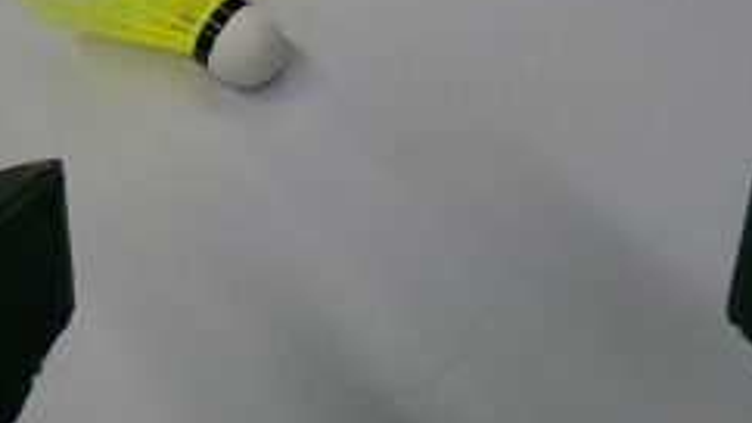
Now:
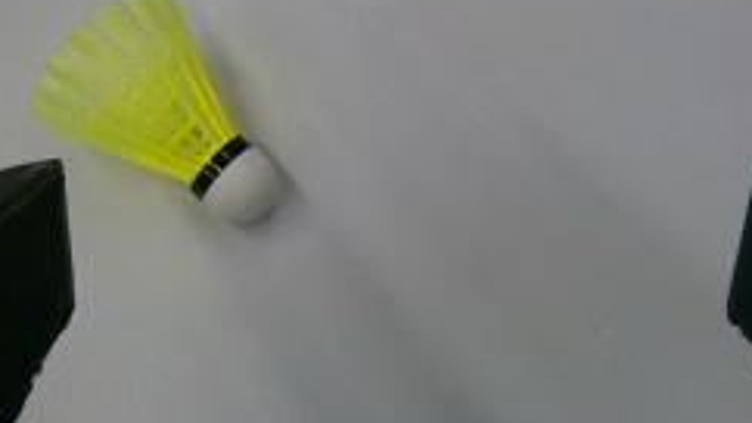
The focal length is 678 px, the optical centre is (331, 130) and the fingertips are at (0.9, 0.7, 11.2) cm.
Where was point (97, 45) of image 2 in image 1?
out of view
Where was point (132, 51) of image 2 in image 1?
out of view
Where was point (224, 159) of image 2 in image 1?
[224, 15]
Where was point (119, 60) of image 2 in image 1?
out of view
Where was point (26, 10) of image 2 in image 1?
out of view
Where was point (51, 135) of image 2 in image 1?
[41, 22]
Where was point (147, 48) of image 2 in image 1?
out of view
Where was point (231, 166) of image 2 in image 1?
[231, 22]
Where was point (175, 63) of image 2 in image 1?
out of view
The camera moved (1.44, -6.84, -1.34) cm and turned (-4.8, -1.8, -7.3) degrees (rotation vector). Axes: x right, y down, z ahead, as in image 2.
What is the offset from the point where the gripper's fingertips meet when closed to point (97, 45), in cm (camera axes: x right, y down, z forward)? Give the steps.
Match in image 1: out of view, so can't triangulate
Depth ≈ 21.5 cm
Right of the camera = (x − centre x) × depth / focal length = (97 − 331) × 21.5 / 678 = -7.4 cm
Down from the camera = (y − centre y) × depth / focal length = (45 − 130) × 21.5 / 678 = -2.7 cm
From the fingertips = (right, down, depth) − fingertips = (-7.4, -2.7, 21.5) − (0.9, 0.7, 11.2) = (-8.3, -3.4, 10.3) cm
If I closed now, would that point be between the fingertips? no
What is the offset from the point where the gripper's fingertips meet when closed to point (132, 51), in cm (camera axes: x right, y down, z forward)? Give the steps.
Match in image 1: out of view, so can't triangulate
Depth ≈ 21.8 cm
Right of the camera = (x − centre x) × depth / focal length = (132 − 331) × 21.8 / 678 = -6.4 cm
Down from the camera = (y − centre y) × depth / focal length = (51 − 130) × 21.8 / 678 = -2.5 cm
From the fingertips = (right, down, depth) − fingertips = (-6.4, -2.5, 21.8) − (0.9, 0.7, 11.2) = (-7.3, -3.2, 10.6) cm
If I closed now, would that point be between the fingertips? no
